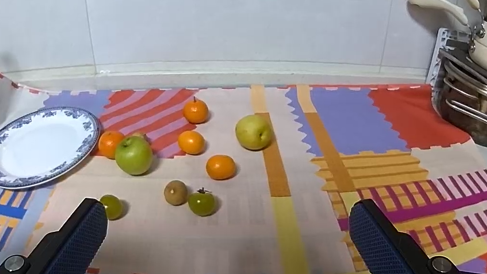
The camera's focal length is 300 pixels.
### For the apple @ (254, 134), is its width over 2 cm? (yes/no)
Yes.

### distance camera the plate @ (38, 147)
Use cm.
40.5 cm.

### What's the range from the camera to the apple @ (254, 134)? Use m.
0.396 m.

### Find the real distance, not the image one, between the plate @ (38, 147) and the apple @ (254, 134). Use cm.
34.3 cm.

